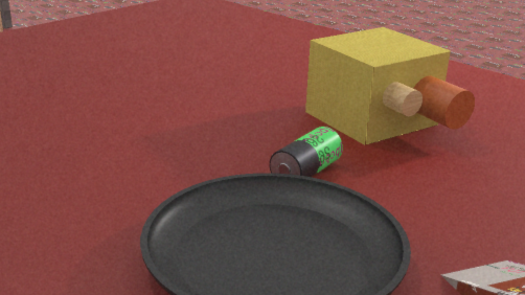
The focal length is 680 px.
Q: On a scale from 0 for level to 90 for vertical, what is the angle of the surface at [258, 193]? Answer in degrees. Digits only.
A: 29
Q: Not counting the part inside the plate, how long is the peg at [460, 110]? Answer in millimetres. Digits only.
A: 35
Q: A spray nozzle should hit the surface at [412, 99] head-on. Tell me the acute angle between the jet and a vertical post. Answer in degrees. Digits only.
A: 89
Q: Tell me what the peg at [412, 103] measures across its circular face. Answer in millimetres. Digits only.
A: 19
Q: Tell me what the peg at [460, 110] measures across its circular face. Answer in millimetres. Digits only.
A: 29
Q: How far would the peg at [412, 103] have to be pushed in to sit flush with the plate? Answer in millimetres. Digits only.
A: 20
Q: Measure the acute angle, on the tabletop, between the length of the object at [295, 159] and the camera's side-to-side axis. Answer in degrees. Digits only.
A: 53
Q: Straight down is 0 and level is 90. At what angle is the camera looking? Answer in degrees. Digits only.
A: 65
